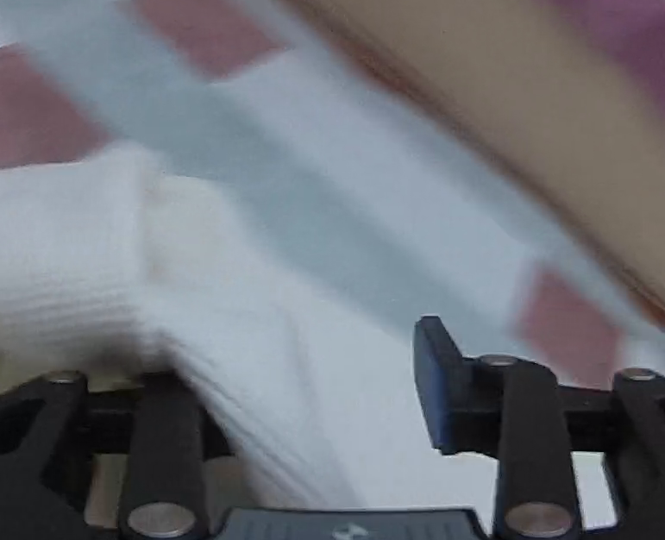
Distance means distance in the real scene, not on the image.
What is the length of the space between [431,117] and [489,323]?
0.445 ft

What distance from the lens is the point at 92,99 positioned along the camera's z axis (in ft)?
0.809

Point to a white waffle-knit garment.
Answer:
(54, 273)

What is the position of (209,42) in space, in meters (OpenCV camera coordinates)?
(-0.063, -0.114, 0.304)

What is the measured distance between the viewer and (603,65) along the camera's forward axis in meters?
0.300

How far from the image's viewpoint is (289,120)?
29.7 centimetres

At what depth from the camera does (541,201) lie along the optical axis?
0.357m

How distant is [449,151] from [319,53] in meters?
0.092

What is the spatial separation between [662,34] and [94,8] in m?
0.284

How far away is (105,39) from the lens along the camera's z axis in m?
0.270

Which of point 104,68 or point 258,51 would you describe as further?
point 258,51

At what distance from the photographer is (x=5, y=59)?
0.767ft

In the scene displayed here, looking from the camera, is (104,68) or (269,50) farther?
(269,50)

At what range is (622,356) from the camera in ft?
1.024

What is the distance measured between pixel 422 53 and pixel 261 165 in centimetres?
13.4

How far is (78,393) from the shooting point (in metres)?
0.089

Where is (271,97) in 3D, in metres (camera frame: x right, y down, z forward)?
(-0.030, -0.083, 0.301)

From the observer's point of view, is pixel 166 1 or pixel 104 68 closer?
pixel 104 68
